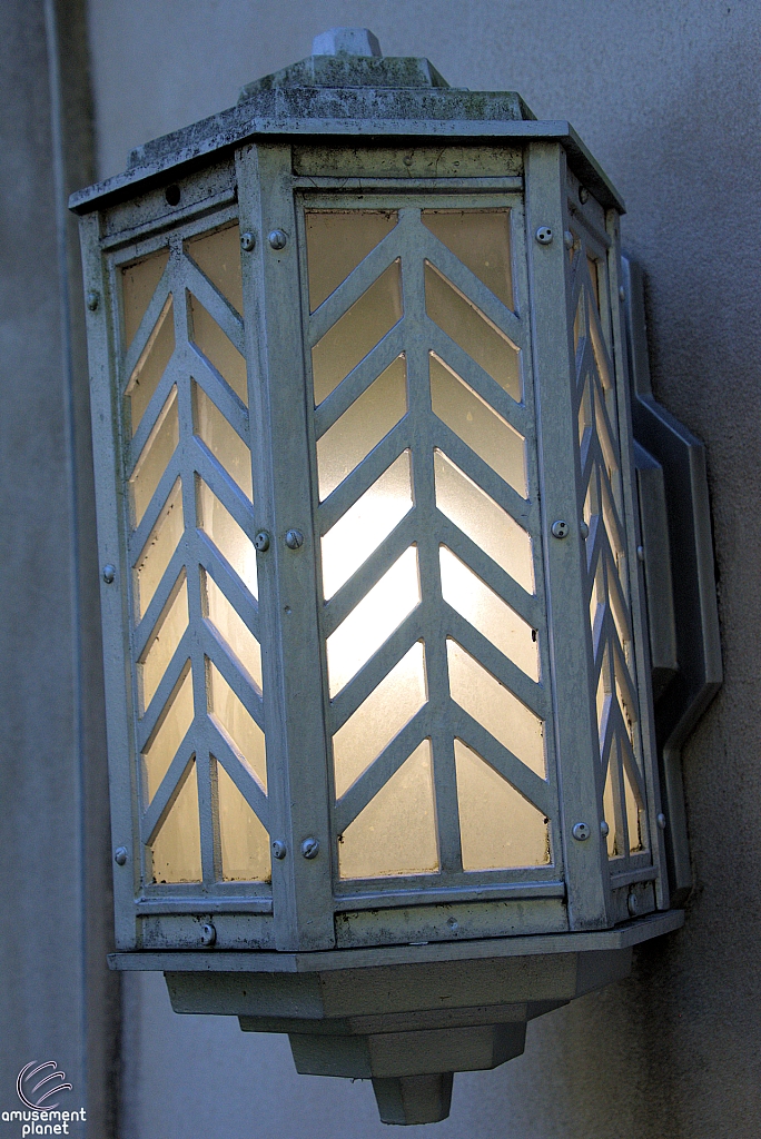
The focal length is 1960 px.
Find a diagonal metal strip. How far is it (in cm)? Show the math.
Pixel: (382, 769)
Endpoints: (335, 826), (430, 709)
Apparent span = sqrt((430 - 335)^2 + (826 - 709)^2) = 151 px
Physical span ≈ 6.7 cm
Distance = focal length * physical span / apparent span = 1960 * 6.7 / 151 = 87.0 cm
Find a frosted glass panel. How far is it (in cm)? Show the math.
Pixel: (379, 719)
Endpoints: (336, 798), (424, 653)
Apparent span = sqrt((424 - 336)^2 + (798 - 653)^2) = 170 px
Physical span ≈ 7.6 cm
Distance = focal length * physical span / apparent span = 1960 * 7.6 / 170 = 87.6 cm
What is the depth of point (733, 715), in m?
1.032
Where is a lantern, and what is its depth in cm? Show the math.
Pixel: (383, 571)
Endpoints: (343, 29), (423, 1121)
Apparent span = sqrt((423 - 343)^2 + (1121 - 29)^2) = 1095 px
Physical span ≈ 49.9 cm
Distance = focal length * physical span / apparent span = 1960 * 49.9 / 1095 = 89.3 cm
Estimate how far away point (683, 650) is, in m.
1.036
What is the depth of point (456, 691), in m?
0.881
